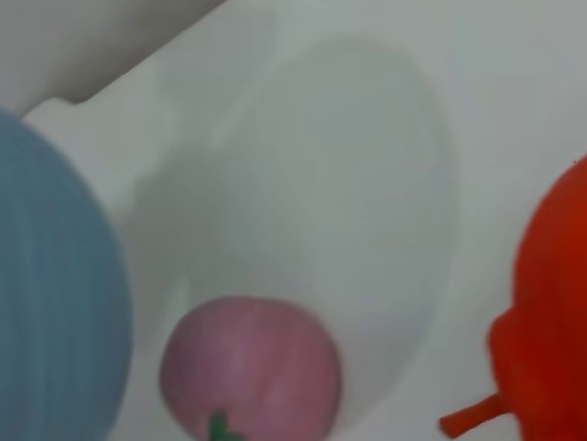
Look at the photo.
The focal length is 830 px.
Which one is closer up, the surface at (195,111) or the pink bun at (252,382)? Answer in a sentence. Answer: In the comparison between the surface at (195,111) and the pink bun at (252,382), the closer to the camera is the pink bun at (252,382).
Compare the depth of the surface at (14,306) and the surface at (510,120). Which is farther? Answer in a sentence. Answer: Depth comparison of the surface at (14,306) and the surface at (510,120): the farther is the surface at (510,120).
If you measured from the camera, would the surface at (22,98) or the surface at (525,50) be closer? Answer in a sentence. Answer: The surface at (22,98) and the surface at (525,50) differ in depth, and the closer of them is the surface at (525,50).
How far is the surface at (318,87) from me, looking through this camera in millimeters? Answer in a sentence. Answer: The surface at (318,87) lies at roughly 351 mm from the camera.
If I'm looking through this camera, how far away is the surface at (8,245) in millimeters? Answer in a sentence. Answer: The distance between the lens and the surface at (8,245) is 205 mm.
